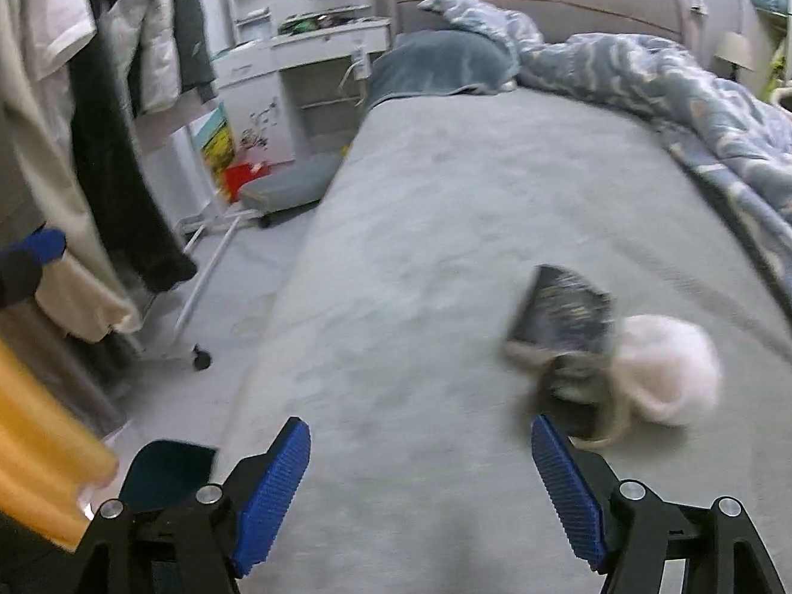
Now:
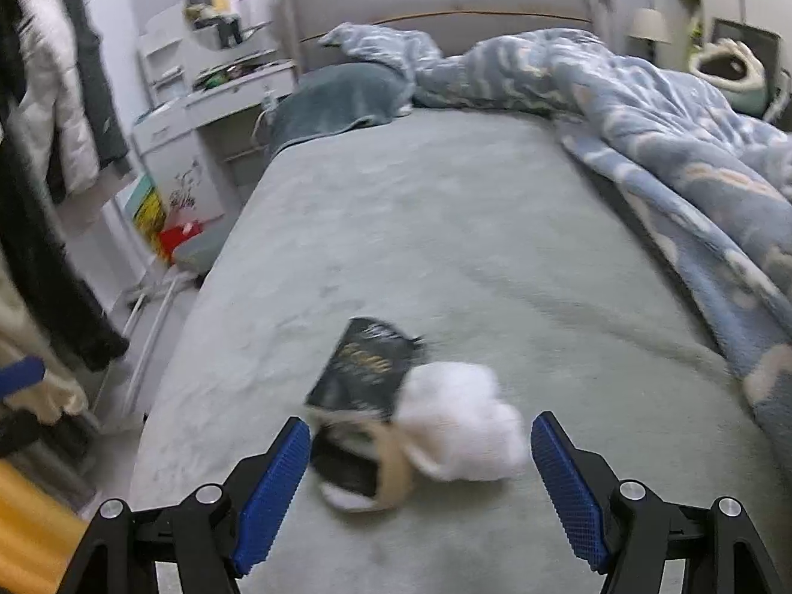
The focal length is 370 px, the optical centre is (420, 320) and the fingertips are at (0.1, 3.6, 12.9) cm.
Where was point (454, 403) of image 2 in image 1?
[687, 349]
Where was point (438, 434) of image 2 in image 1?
[674, 375]
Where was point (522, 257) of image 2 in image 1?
[661, 243]
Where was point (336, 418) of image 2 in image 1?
[543, 356]
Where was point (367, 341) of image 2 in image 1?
[562, 289]
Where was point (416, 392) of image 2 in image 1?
[642, 337]
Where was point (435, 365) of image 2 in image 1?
[649, 317]
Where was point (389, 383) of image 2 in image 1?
[589, 329]
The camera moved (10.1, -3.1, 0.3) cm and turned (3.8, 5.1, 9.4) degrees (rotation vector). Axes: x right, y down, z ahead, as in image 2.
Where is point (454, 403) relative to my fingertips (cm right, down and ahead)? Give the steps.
Match in image 1: (687, 349)
Lens distortion: too large to triangulate
Depth ≈ 15.0 cm
Right of the camera = (x − centre x) × depth ÷ focal length = (454 − 420) × 15.0 ÷ 370 = 1.4 cm
Down from the camera = (y − centre y) × depth ÷ focal length = (403 − 320) × 15.0 ÷ 370 = 3.4 cm
From the fingertips = (right, down, depth) − fingertips = (1.4, 3.4, 15.0) − (0.1, 3.6, 12.9) = (1.3, -0.2, 2.1) cm
Between the fingers? no
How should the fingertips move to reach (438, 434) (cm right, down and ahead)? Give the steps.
Match in image 1: (674, 375)
Lens distortion: too large to triangulate
Depth ≈ 14.8 cm
Right of the camera ≈ 0.8 cm
Down from the camera ≈ 4.7 cm
From the fingertips = (right, down, depth) − fingertips = (0.8, 4.7, 14.8) − (0.1, 3.6, 12.9) = (0.7, 1.1, 1.9) cm
Between the fingers? no
